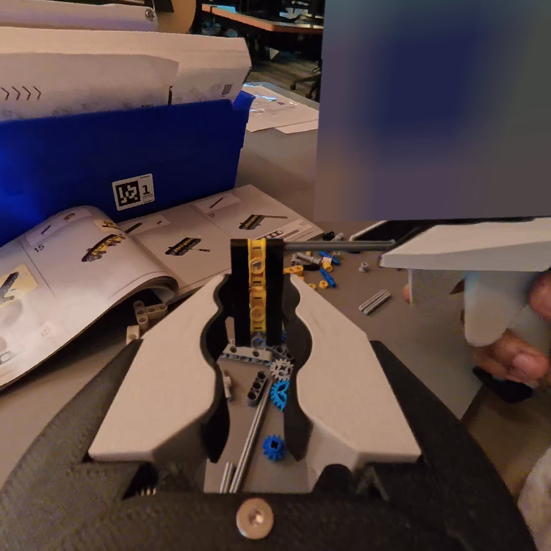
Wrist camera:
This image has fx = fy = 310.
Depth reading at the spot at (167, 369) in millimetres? approx. 79mm
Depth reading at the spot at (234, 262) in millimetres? approx. 141mm
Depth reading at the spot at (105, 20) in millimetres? approx. 363mm
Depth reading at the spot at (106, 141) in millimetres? approx. 260mm
